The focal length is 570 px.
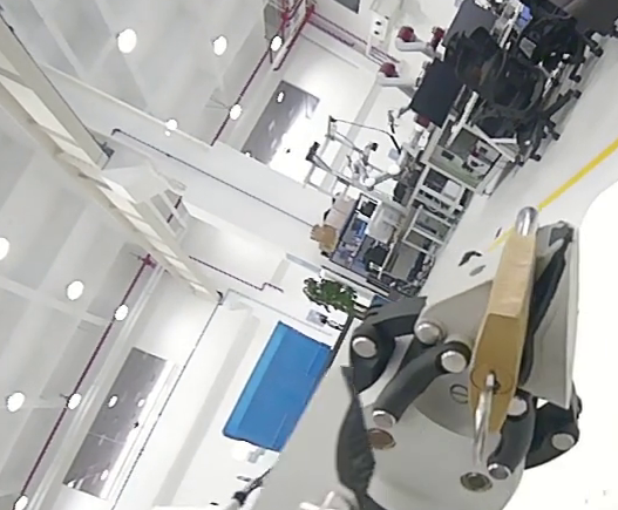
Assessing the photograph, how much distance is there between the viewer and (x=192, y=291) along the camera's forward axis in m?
6.926

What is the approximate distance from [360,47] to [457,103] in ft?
8.327

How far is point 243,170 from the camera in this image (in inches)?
224.39

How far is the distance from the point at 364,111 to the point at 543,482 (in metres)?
6.446

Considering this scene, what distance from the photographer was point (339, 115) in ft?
22.124

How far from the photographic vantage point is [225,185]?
5.672 metres

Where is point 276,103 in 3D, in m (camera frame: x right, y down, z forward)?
(-0.281, -1.650, 6.865)

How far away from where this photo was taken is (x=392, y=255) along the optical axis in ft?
19.383

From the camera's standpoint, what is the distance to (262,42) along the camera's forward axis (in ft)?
22.762

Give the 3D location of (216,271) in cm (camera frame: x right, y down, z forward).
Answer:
(-96.5, 17.4, 685.5)

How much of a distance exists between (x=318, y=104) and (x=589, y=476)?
668.4 cm

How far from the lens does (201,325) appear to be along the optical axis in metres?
6.823

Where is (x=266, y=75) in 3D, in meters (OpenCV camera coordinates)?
(-0.377, -1.948, 6.914)

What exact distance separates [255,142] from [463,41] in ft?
9.674

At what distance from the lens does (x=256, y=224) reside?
5.736 metres

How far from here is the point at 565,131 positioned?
3818mm

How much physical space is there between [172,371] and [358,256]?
2.513m
